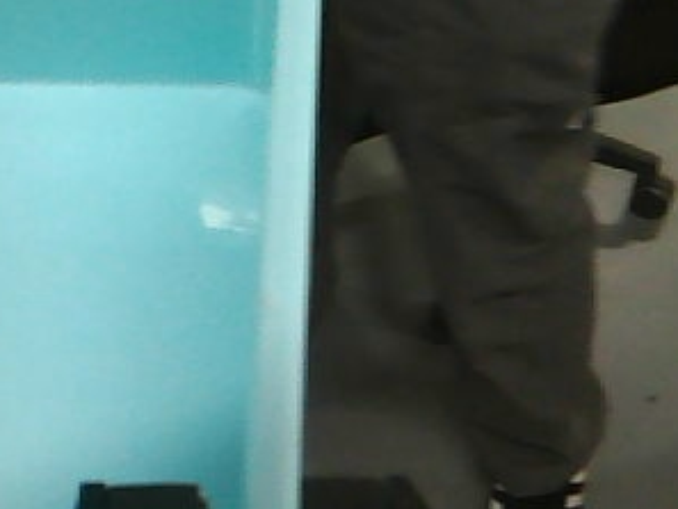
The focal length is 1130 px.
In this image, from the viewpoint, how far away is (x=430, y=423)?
1.392m

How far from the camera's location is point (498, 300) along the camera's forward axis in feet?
3.396

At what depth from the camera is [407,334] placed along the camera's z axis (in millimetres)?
1462

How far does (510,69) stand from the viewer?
0.843 metres

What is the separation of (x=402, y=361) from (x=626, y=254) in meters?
0.352

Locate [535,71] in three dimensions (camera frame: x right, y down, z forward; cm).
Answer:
(14.2, -13.3, 84.5)

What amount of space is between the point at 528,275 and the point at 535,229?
55 millimetres

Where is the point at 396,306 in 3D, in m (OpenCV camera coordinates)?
(0.073, 0.068, 1.486)

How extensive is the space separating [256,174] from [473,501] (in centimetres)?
113.9

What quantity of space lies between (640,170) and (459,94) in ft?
2.480

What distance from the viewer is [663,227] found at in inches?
62.66

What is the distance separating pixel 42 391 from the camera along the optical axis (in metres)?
0.232

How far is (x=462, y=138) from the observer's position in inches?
35.44

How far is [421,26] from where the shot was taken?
82.7 cm

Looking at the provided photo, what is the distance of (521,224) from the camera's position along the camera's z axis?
3.172 feet

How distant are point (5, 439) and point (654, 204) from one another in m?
1.422

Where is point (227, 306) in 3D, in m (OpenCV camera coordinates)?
(-0.024, 0.011, 0.243)
